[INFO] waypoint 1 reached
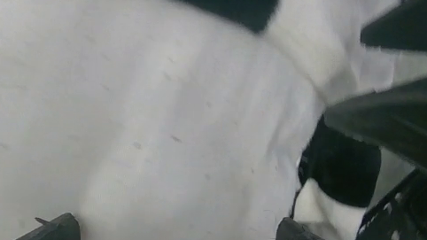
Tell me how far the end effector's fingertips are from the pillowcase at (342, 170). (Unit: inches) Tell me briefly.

6.5 in.

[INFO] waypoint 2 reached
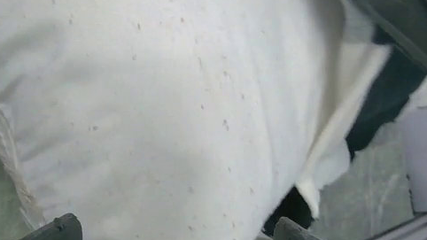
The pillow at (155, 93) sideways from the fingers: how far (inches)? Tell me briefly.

0.6 in to the left, roughly.

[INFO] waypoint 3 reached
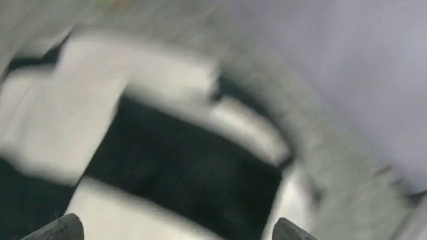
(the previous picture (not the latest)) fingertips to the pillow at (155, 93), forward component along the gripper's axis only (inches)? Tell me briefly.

The pillow at (155, 93) is 3.3 in ahead.

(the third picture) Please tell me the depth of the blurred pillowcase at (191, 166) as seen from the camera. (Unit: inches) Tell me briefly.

The depth is 12.5 in.

